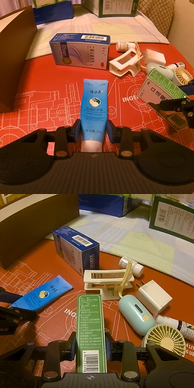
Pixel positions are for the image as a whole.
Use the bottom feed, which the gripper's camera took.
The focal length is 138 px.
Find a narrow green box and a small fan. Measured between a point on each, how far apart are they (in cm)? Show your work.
Narrow green box: pixel (91, 322), depth ≈ 12.7 cm
Small fan: pixel (165, 339), depth ≈ 16.0 cm
Difference across the image ≈ 10.4 cm
Depth difference = 16.0 − 12.7 = 3.3 cm
Distance = √(difference across the image² + depth difference²) = √(10.4² + 3.3²) = 10.9 cm
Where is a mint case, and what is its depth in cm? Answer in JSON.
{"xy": [136, 315], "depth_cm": 19.0}
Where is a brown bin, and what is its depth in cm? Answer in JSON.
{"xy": [23, 224], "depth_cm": 28.1}
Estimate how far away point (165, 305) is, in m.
0.202
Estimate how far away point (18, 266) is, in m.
0.307
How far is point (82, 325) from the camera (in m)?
0.126
